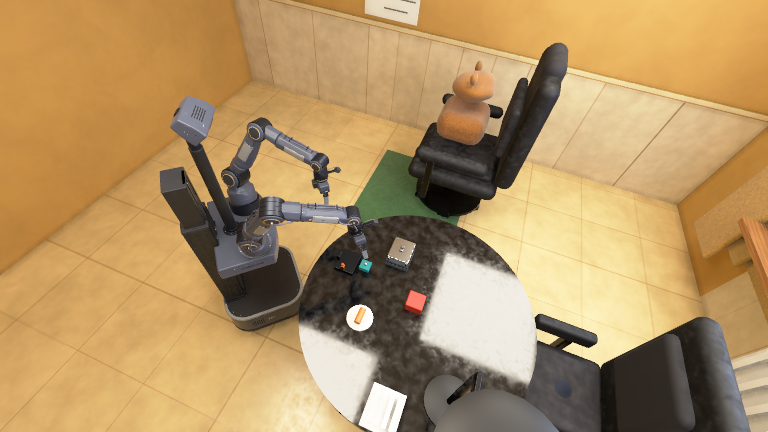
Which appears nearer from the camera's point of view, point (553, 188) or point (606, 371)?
point (606, 371)

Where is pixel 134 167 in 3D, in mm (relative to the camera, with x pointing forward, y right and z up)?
(2992, -2233, 434)

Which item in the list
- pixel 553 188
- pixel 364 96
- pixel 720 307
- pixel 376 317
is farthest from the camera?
pixel 364 96

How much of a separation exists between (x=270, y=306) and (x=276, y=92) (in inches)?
111.85

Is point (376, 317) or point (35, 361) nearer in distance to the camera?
point (376, 317)

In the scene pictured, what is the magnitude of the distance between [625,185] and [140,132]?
14.991ft

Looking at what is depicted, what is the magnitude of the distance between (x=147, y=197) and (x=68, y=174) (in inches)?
20.12

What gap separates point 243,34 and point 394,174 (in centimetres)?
233.8

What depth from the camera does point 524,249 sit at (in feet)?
9.16

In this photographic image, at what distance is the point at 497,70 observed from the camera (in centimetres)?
297.7

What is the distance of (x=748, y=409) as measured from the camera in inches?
67.41

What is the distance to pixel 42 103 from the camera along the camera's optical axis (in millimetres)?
2219

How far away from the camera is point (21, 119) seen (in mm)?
2144

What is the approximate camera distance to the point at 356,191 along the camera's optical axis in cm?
306.1

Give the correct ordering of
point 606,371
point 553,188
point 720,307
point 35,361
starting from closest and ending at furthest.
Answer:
point 606,371, point 35,361, point 720,307, point 553,188

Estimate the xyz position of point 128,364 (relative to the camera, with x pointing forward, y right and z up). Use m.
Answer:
(2.023, -1.546, -0.899)

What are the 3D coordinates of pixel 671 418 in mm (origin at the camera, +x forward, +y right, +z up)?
(1129, 971, -684)

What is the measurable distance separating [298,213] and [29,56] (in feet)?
7.49

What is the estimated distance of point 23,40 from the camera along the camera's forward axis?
203.1 centimetres

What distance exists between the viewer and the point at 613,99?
280.7 cm

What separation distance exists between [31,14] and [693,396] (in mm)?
3772

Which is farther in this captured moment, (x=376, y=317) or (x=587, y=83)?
(x=587, y=83)

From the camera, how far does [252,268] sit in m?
1.66
